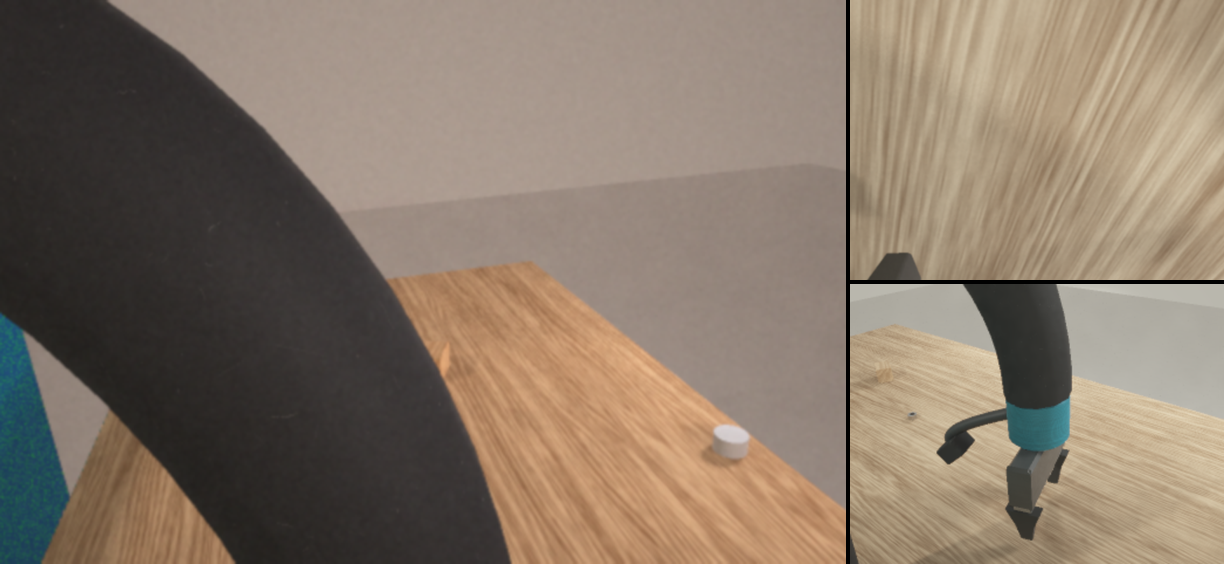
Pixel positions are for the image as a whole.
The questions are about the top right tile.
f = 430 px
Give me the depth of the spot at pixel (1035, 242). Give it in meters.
0.130 meters.
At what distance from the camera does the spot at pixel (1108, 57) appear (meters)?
0.091 meters.
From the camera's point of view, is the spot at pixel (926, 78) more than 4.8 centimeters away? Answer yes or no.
Yes.
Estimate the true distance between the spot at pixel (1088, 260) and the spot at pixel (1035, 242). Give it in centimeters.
1.9 centimeters.
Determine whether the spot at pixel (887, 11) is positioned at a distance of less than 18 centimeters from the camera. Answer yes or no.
Yes.
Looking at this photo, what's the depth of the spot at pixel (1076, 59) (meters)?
0.091 meters.
